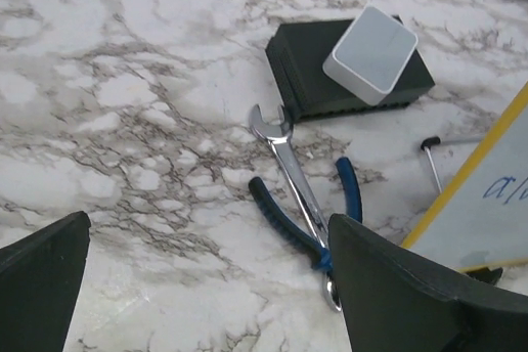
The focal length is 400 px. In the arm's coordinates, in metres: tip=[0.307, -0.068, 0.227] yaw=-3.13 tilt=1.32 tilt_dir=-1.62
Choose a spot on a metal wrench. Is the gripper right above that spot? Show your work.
Metal wrench: pixel (276, 135)
Going straight down, the gripper lands at: (157, 299)
Gap right in the image ≈ 0.110 m
Gap up in the image ≈ 0.167 m
Image right, in the arm's axes = (cos(yaw), sin(yaw)) = (cos(-3.13), sin(-3.13)) = (-1.000, -0.012)
Image up, in the arm's axes = (-sin(yaw), cos(yaw)) = (0.012, -1.000)
Move = gap right × image right + gap up × image up = 0.110 × (-1.000, -0.012) + 0.167 × (0.012, -1.000) = (-0.108, -0.168) m
Goal = tip + move = (0.307, -0.068) + (-0.108, -0.168) = (0.199, -0.236) m
Length of the move = √((-0.108)² + (-0.168)²) = 0.200 m
Lined up (within 0.02 m)? 0.200 ≥ 0.02, so no
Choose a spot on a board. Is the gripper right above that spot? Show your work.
Board: pixel (487, 220)
Going straight down, the gripper lands at: (157, 299)
Gap right in the image ≈ 0.256 m
Gap up in the image ≈ 0.057 m
Image right, in the arm's axes = (cos(yaw), sin(yaw)) = (cos(-3.13), sin(-3.13)) = (-1.000, -0.012)
Image up, in the arm's axes = (-sin(yaw), cos(yaw)) = (0.012, -1.000)
Move = gap right × image right + gap up × image up = 0.256 × (-1.000, -0.012) + 0.057 × (0.012, -1.000) = (-0.255, -0.060) m
Goal = tip + move = (0.307, -0.068) + (-0.255, -0.060) = (0.052, -0.128) m
Length of the move = √((-0.255)² + (-0.060)²) = 0.262 m
Lined up (within 0.02 m)? 0.262 ≥ 0.02, so no
